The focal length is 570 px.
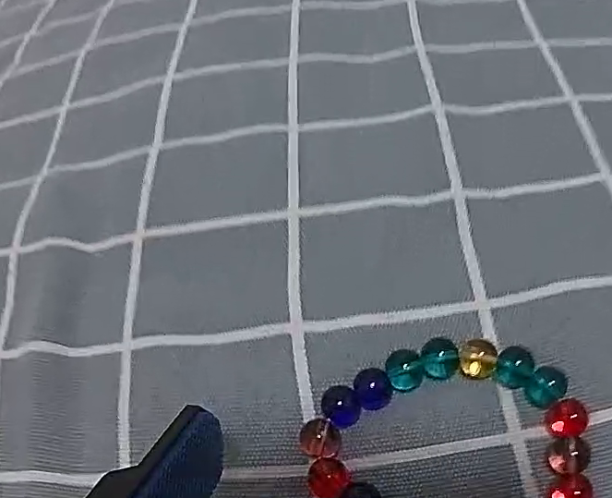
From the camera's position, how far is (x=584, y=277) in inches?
5.63

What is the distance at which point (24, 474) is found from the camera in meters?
0.14

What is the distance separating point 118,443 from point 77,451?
0.044ft

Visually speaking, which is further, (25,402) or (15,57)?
(15,57)

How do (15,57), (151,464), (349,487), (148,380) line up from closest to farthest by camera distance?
(151,464)
(349,487)
(148,380)
(15,57)

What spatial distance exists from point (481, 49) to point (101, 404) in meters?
0.18

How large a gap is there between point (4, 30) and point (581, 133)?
30.5 centimetres

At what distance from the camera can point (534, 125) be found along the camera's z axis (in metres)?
0.18

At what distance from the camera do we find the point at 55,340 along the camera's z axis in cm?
15.9

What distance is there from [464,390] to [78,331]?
112mm

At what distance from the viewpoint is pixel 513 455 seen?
0.402 feet

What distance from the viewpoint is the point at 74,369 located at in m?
0.15

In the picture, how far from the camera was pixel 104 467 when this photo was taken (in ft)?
0.45

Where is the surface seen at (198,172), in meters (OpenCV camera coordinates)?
(-0.037, -0.025, 0.186)

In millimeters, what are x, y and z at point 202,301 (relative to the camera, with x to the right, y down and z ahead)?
(-30, 15, 159)

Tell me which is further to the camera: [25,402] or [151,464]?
[25,402]

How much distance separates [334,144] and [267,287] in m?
0.06

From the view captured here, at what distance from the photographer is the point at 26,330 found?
0.16m

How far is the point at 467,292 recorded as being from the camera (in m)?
0.15

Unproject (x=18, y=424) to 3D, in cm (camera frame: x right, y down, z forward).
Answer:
(-8.7, 4.9, 14.6)

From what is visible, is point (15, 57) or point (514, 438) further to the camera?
point (15, 57)

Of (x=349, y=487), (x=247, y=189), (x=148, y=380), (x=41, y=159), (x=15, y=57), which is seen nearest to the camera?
(x=349, y=487)

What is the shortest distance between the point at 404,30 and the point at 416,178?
0.08 meters
